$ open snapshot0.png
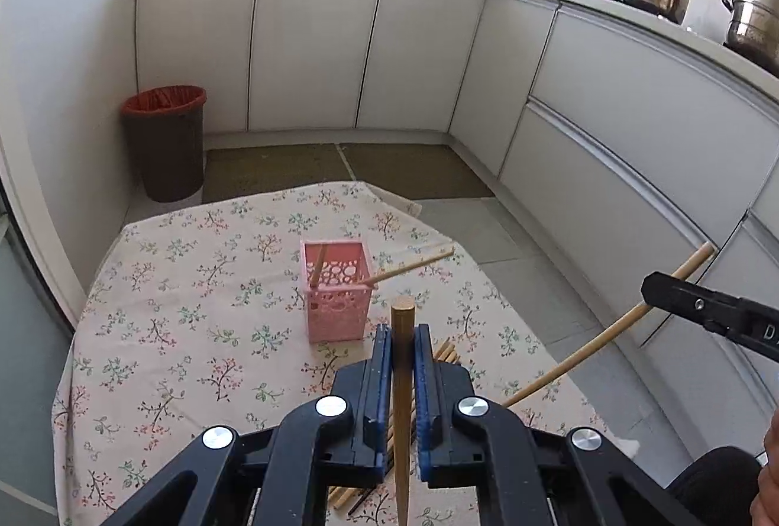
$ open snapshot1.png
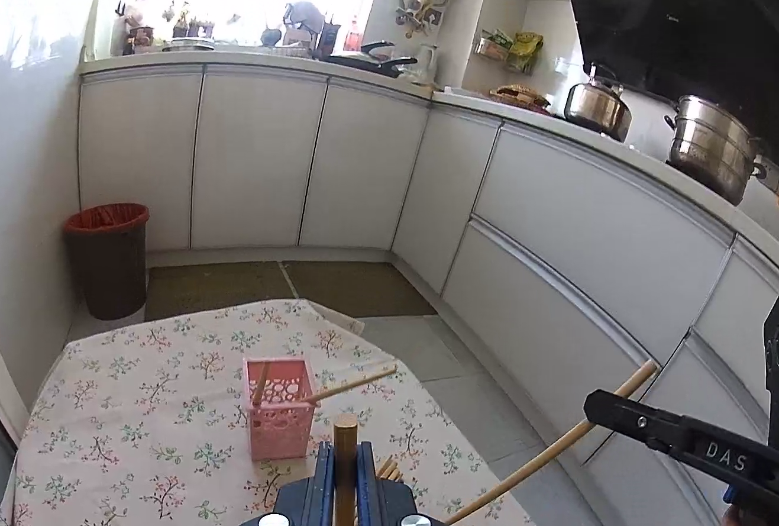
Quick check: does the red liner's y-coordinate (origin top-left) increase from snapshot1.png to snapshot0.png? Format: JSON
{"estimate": "no"}
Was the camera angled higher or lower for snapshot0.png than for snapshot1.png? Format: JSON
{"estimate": "lower"}
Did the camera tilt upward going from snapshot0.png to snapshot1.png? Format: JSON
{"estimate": "yes"}
